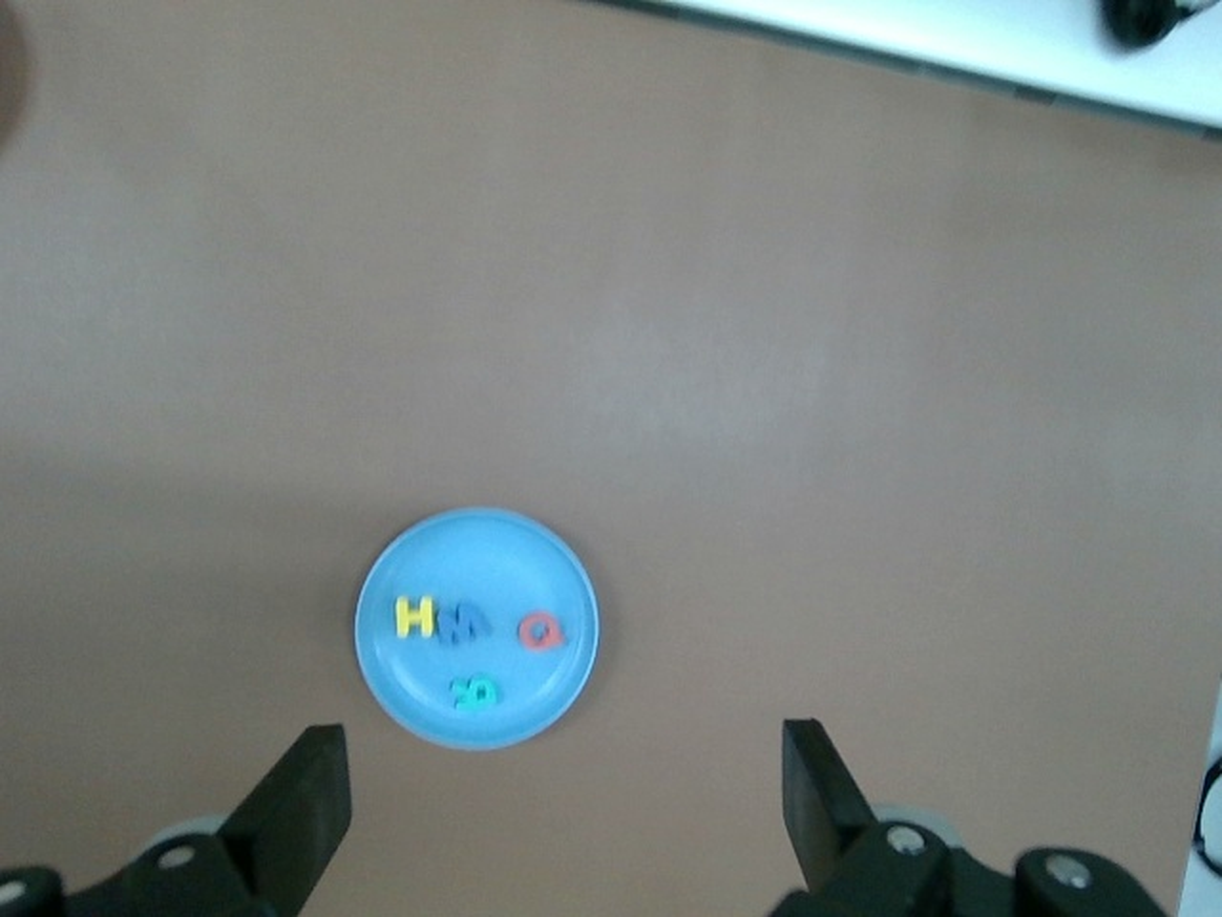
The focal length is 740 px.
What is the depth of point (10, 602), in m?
0.60
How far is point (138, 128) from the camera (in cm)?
59.4
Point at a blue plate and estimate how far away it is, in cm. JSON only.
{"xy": [478, 610], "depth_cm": 62.1}
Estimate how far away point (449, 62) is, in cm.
60.9
